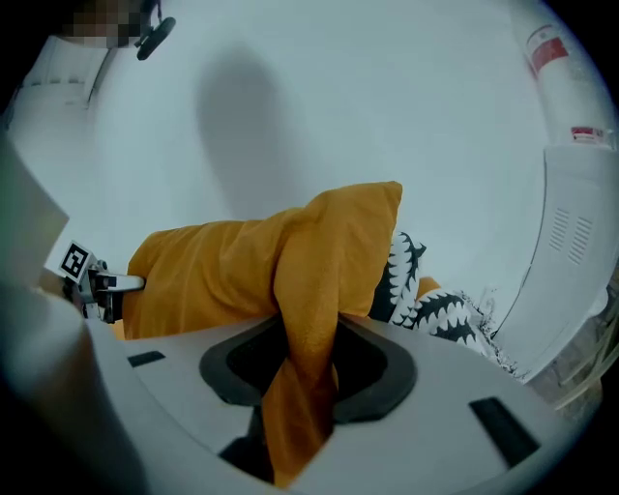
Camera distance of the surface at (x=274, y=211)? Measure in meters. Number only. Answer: 0.299
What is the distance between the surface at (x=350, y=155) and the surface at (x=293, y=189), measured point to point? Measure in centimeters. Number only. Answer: 12.4
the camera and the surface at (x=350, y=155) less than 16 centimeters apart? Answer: no
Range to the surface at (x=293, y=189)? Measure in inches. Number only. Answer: 10.8
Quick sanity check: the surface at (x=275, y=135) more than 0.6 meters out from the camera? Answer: no
